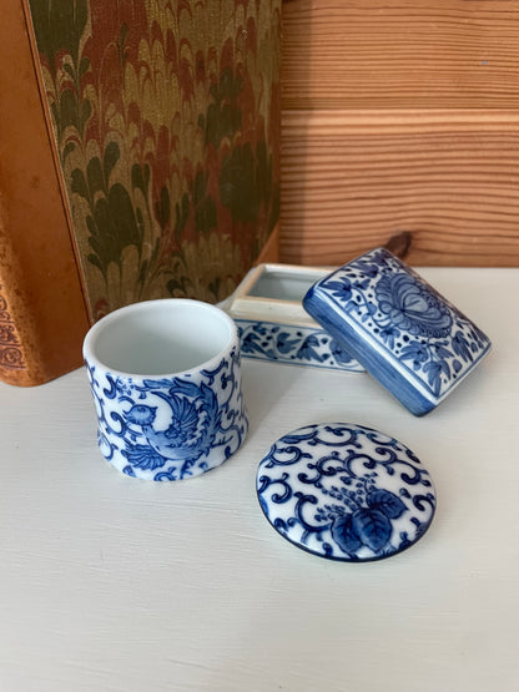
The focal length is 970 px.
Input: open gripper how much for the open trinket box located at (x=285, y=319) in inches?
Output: around 2.4in
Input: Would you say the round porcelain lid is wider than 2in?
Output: yep
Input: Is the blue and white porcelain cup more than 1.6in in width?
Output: yep
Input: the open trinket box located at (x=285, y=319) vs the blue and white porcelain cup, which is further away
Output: the open trinket box
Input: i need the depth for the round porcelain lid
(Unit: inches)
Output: around 12.8in
